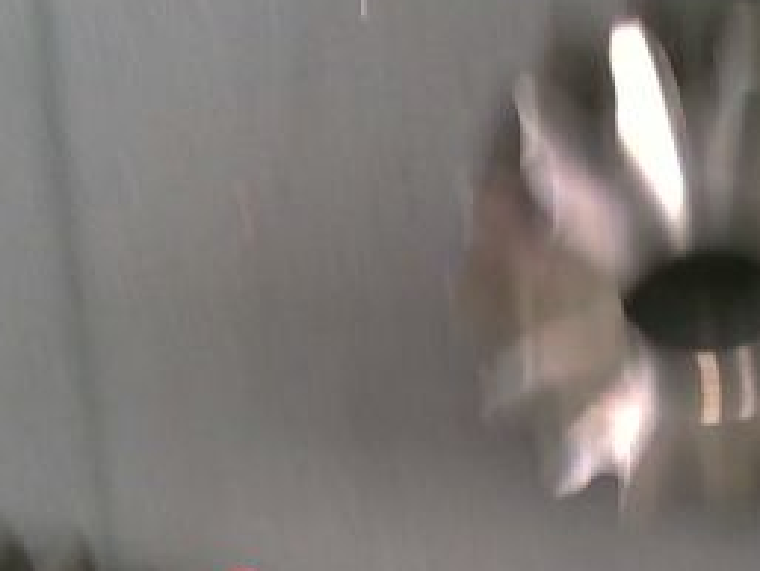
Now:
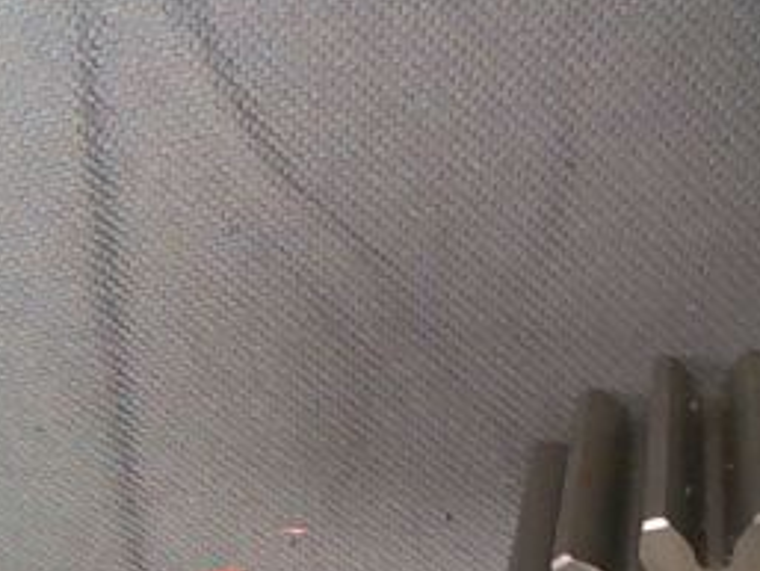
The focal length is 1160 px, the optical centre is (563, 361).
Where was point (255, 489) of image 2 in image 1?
[197, 148]
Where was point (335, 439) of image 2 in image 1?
[283, 76]
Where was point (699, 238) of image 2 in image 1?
out of view
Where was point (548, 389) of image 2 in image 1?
out of view
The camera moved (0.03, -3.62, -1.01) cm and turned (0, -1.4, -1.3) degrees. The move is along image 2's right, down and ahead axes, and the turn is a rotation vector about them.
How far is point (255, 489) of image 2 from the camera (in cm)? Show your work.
In image 1: (197, 148)
Lens distortion: small
Corrected for the turn = (197, 148) rotated by (0, 1.4, 1.3) degrees = (233, 142)
Disparity in y = 142 - 489 = -347 px
Pixels from centre = 142 - 361 = -219 px
Depth = (focal length * move down - pixels from centre * move ahead) / disparity = (1160 * (-3.62) - (-219) * (-1.01)) / (-347) = (-4199.2 - 221.19) / (-347) = -4420.39 / (-347) = 12.7 cm
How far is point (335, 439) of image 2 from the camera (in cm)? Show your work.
In image 1: (283, 76)
Lens distortion: small
Corrected for the turn = (283, 76) rotated by (0, 1.4, 1.3) degrees = (319, 72)
Disparity in y = 72 - 439 = -367 px
Pixels from centre = 72 - 361 = -289 px
Depth = (focal length * move down - pixels from centre * move ahead) / disparity = (1160 * (-3.62) - (-289) * (-1.01)) / (-367) = (-4199.2 - 291.89) / (-367) = -4491.09 / (-367) = 12.2 cm
